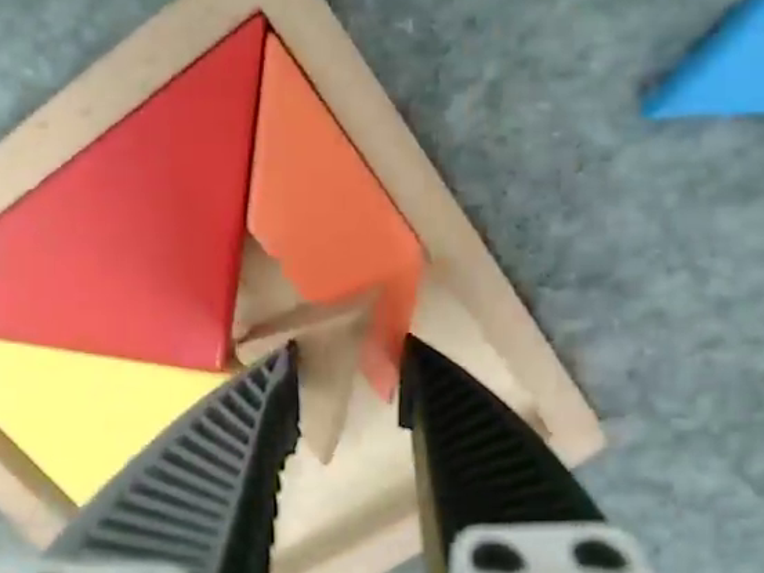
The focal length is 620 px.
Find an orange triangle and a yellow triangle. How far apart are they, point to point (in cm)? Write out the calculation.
Orange triangle: pixel (322, 210), depth ≈ 12.1 cm
Yellow triangle: pixel (68, 409), depth ≈ 13.2 cm
Difference in the image plane ≈ 6.8 cm
Depth difference = 13.2 - 12.1 = 1.1 cm
Total distance = √(difference in the image plane² + depth difference²) = √(6.8² + 1.1²) = 6.9 cm
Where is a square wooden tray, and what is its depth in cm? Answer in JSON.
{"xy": [474, 285], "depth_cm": 12.7}
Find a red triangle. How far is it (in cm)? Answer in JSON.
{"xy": [123, 242], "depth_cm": 12.0}
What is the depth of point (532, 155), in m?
0.124
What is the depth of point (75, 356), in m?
0.128
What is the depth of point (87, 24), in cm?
11.5
